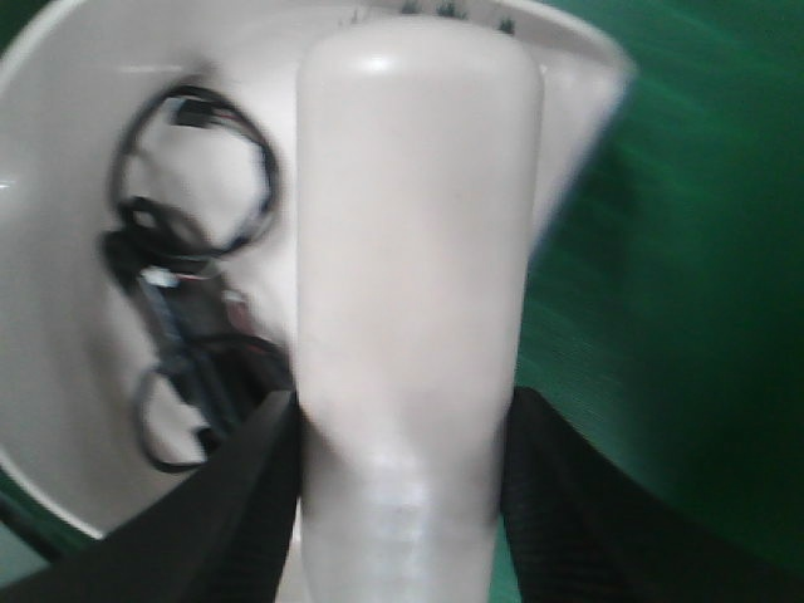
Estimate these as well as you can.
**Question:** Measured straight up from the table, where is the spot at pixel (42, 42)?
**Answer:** 0.06 m.

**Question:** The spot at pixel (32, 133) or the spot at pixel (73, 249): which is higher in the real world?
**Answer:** The spot at pixel (32, 133).

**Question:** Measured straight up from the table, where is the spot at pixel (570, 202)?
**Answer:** 0.00 m.

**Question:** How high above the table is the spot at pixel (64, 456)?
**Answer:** 0.04 m.

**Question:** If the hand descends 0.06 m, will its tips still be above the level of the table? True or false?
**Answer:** True.

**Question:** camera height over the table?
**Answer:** 0.22 m.

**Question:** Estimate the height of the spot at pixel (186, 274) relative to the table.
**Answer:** 0.02 m.

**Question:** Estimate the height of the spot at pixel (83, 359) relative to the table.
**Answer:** 0.02 m.

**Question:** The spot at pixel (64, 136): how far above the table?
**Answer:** 0.04 m.

